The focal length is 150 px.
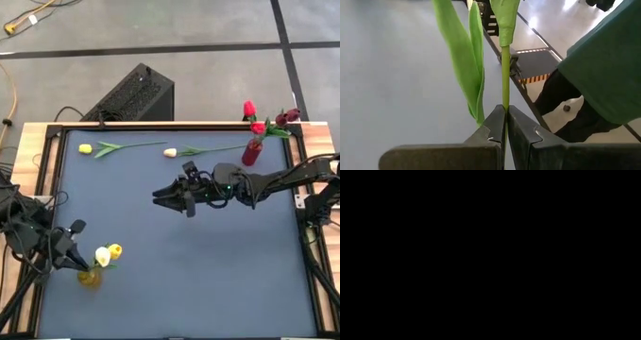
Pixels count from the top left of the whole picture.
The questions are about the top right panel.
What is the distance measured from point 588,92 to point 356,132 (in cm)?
70.9

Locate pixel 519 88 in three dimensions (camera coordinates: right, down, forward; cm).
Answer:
(7.2, 0.4, 40.3)

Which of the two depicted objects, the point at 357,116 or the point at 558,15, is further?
the point at 558,15

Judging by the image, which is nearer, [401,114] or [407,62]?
[401,114]

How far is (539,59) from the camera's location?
199.6 cm

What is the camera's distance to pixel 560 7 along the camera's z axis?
3612mm

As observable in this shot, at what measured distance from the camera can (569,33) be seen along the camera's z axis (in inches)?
110.51

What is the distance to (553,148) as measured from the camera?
4.1 cm

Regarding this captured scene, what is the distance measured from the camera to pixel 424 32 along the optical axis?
18.45 inches

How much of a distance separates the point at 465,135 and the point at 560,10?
405.3 cm

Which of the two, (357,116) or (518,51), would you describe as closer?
(357,116)

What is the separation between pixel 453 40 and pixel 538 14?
3.42 metres

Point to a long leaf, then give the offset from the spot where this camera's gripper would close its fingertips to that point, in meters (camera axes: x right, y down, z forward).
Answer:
(465, 62), offset (-0.028, -0.035, -0.011)

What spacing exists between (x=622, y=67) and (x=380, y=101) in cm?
67.5

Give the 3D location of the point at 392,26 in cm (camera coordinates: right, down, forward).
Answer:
(-29.6, -17.7, 45.1)

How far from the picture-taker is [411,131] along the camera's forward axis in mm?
276

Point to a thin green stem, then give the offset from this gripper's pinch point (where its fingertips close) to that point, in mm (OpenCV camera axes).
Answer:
(504, 76), offset (-2, -26, -9)

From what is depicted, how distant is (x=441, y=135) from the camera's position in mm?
283

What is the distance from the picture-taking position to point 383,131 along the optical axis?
0.27 m
